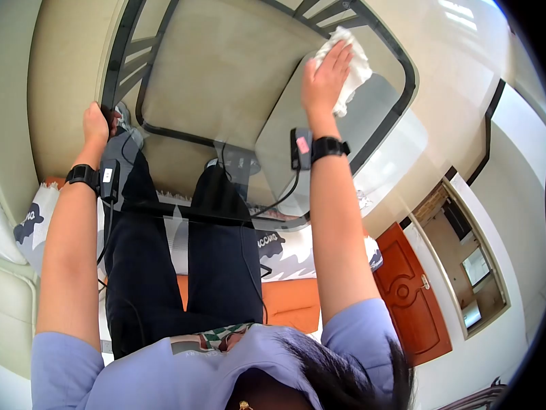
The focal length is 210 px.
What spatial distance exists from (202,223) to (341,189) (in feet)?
1.515

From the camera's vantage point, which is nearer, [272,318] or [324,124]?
[324,124]

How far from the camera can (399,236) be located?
2.171 meters

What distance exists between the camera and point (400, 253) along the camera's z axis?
2.145 meters

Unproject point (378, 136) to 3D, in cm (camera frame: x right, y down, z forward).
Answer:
(31.8, -19.6, 54.2)

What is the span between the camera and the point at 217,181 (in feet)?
2.298

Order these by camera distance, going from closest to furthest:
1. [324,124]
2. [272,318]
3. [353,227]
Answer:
[353,227], [324,124], [272,318]

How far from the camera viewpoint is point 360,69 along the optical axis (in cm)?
34.5

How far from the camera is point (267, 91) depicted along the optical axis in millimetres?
770

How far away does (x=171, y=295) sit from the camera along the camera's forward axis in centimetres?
43.3

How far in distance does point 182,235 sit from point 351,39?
86.3 centimetres

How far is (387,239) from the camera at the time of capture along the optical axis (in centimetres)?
221.6

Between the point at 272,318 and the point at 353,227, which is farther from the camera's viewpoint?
the point at 272,318

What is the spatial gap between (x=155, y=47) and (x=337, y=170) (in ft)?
2.197

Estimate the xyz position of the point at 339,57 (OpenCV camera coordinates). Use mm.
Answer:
(137, -275, 312)

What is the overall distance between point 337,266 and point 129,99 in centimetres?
84.3

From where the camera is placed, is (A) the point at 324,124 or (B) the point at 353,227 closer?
(B) the point at 353,227

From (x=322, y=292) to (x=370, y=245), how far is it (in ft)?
5.087

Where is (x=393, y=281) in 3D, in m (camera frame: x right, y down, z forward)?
(1.655, 1.011, 2.348)

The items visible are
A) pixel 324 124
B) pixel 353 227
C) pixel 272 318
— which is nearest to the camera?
pixel 353 227

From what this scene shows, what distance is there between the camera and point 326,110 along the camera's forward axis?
1.137 feet

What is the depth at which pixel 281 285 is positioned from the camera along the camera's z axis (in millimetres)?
1394

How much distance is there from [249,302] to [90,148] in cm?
47.0
